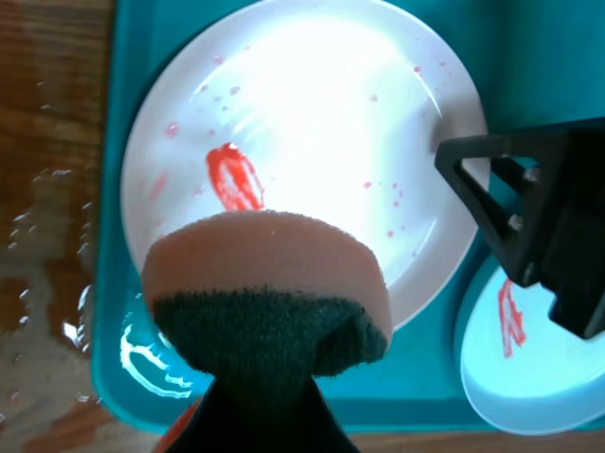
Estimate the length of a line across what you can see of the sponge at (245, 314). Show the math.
True size ~ 4.1 cm
Edge pixels: (183, 357), (355, 240)
Size in the image = sqrt((355 - 183)**2 + (357 - 240)**2) = 208 px
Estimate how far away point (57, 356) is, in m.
0.226
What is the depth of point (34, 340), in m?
0.221
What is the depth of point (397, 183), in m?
0.227
